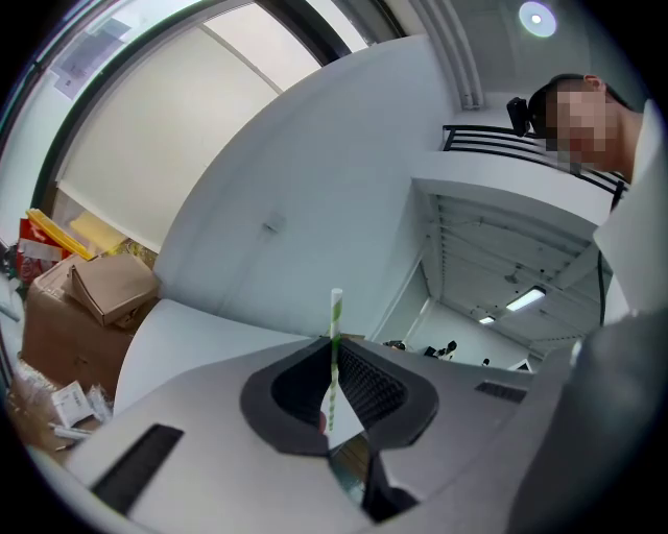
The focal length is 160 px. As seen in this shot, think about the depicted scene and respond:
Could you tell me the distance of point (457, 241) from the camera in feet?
6.689

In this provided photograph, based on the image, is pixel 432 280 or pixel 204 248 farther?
pixel 432 280

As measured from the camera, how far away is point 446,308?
196.46 inches

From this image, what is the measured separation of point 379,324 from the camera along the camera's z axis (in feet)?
6.589

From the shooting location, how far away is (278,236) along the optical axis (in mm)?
713

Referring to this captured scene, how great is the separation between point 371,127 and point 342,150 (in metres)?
0.313

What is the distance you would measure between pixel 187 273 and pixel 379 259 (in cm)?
133.9

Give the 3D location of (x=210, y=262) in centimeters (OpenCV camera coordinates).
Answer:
(-50.3, -1.5, 54.9)

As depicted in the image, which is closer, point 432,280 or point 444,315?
point 432,280

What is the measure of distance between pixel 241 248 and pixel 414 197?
63.44 inches

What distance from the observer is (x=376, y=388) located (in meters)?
0.069

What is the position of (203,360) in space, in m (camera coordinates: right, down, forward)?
(-0.402, 0.292, 0.359)

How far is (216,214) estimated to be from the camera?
50.6 centimetres

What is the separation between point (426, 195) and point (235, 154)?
1.683 metres

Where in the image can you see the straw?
(335, 343)

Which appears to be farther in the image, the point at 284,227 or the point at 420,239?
the point at 420,239

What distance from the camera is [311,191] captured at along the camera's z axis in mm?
734

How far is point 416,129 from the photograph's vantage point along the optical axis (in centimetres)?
108.9
